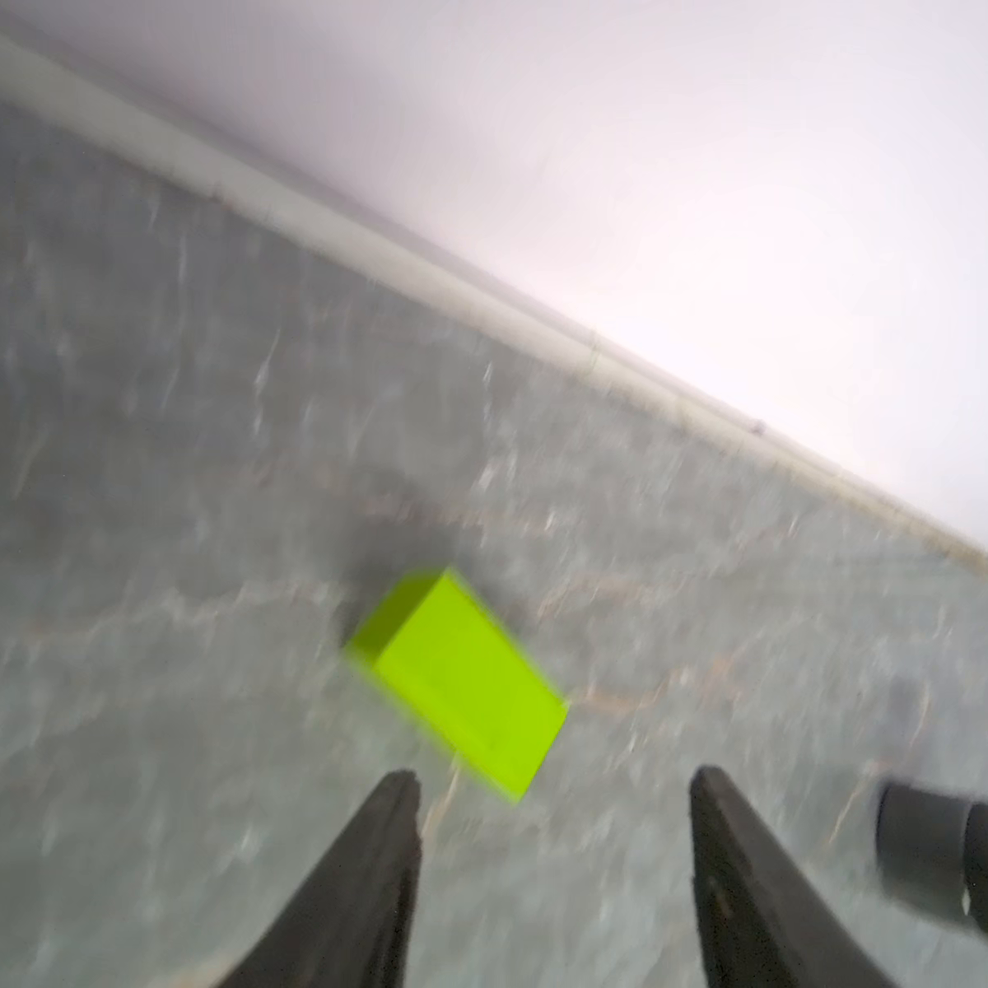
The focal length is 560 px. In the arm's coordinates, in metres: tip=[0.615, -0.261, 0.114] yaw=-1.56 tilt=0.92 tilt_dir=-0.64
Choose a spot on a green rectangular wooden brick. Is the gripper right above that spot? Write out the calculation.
Green rectangular wooden brick: pixel (440, 653)
Going straight down, the gripper lands at: (354, 725)
Gap right in the picture ≈ 0.011 m
Gap up in the picture ≈ 0.020 m
Picture right, in the arm's axes = (cos(yaw), sin(yaw)) = (cos(-1.56), sin(-1.56)) = (0.011, -1.000)
Picture up, in the arm's axes = (-sin(yaw), cos(yaw)) = (1.000, 0.011)
Move = gap right × picture right + gap up × picture up = 0.011 × (0.011, -1.000) + 0.020 × (1.000, 0.011) = (0.020, -0.011) m
Target = tip + move = (0.615, -0.261) + (0.020, -0.011) = (0.635, -0.272) m
Distance to move = √(0.020² + (-0.011)²) = 0.023 m
Lined up (within 0.02 m)? 0.023 ≥ 0.02, so no
